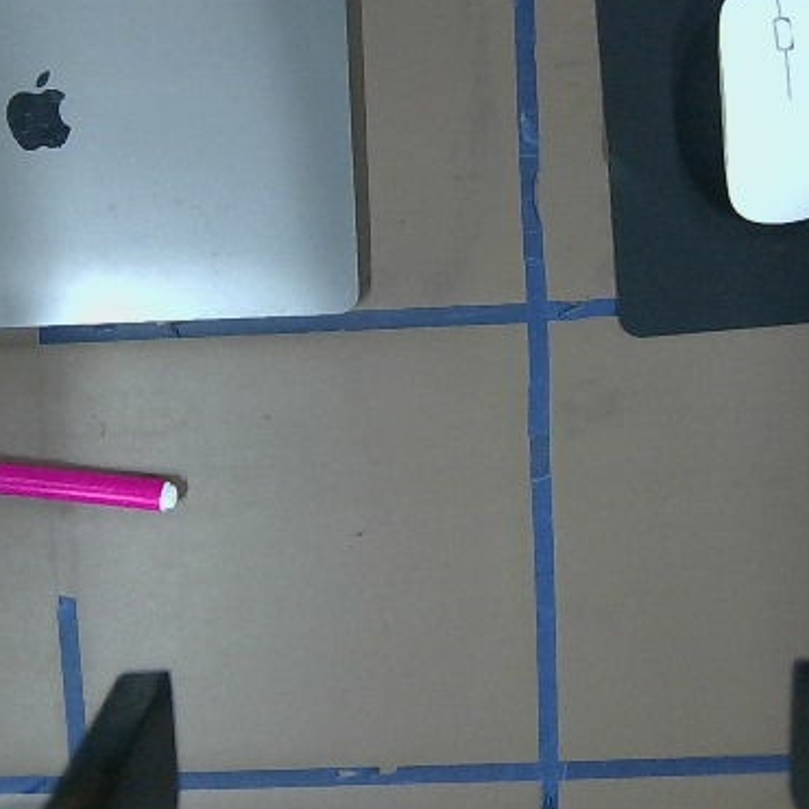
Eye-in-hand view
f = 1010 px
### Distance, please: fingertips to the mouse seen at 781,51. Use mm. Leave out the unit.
387

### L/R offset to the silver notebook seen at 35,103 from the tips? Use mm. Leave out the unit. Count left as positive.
189

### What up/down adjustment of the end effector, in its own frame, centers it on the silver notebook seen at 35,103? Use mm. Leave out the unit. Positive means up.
130

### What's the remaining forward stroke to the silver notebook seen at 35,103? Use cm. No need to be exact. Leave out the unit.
34

